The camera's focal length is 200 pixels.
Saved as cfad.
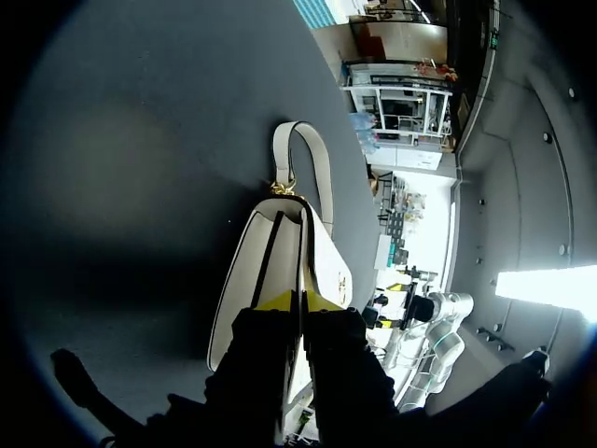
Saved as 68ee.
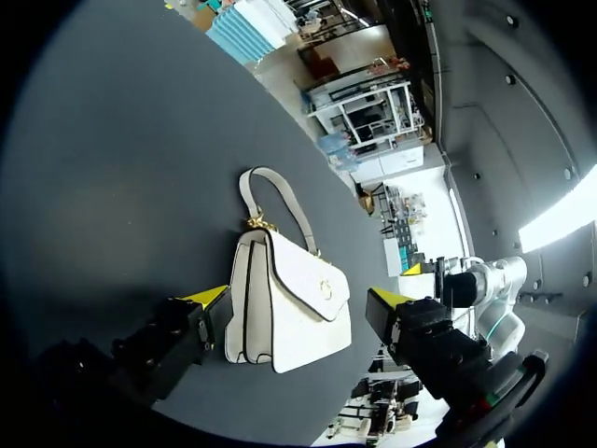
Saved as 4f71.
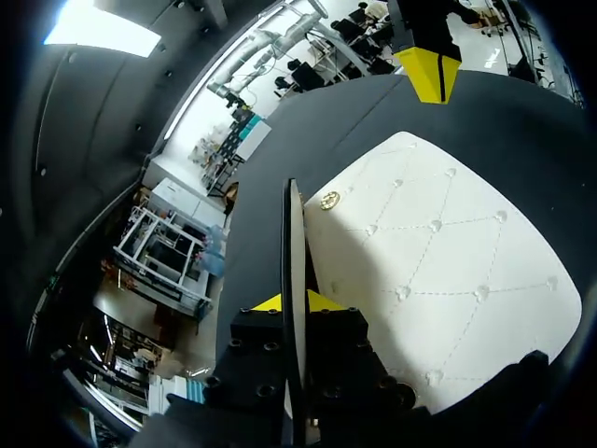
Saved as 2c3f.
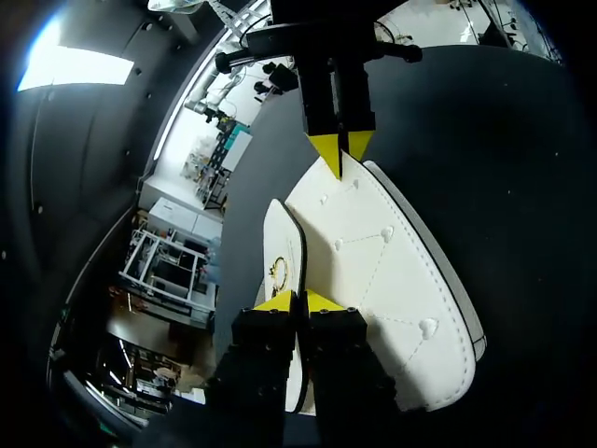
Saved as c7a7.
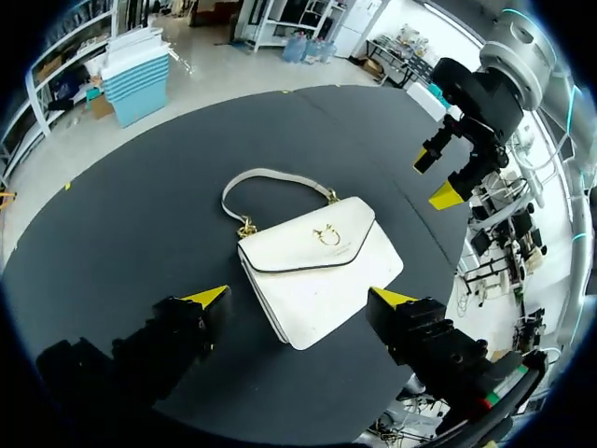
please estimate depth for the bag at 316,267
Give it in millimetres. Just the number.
215

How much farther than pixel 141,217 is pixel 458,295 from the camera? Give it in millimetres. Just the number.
1276

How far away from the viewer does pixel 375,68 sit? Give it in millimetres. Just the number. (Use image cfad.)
2434

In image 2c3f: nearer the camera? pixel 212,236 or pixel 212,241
pixel 212,241

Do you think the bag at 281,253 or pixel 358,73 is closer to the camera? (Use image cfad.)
bag at 281,253

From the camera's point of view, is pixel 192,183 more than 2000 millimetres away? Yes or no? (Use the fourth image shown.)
yes

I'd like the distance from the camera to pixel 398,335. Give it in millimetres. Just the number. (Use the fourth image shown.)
65

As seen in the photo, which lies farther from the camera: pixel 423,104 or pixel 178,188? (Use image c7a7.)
pixel 423,104

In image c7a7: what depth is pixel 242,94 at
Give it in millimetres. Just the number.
1630

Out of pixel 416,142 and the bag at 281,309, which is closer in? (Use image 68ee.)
bag at 281,309

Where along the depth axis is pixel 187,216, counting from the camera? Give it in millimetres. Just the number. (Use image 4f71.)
4165

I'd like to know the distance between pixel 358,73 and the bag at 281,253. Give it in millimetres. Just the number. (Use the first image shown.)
3798

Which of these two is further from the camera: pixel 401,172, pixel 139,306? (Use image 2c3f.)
pixel 139,306

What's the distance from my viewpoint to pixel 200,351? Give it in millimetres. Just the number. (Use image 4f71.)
2341

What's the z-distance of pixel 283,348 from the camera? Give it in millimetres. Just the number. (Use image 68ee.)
141

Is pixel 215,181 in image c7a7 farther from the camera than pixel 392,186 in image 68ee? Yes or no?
no

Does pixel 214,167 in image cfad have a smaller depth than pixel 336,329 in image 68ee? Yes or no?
yes

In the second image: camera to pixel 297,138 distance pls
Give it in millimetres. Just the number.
414

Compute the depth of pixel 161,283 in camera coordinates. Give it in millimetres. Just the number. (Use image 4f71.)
2566

